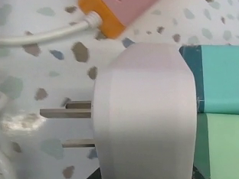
The real-world distance between the point at 43,30 and the white plug located at 143,107 is approximately 0.204 m.
From the viewpoint of this photo, the point at 24,157 is 0.236 m away.
The scene depth at the white plug located at 143,107 is 0.084 m.
Looking through the camera, the point at 198,8 is about 0.345 m away.
Comparing the point at 210,109 and the point at 20,167, the smaller distance from the camera belongs to the point at 210,109.
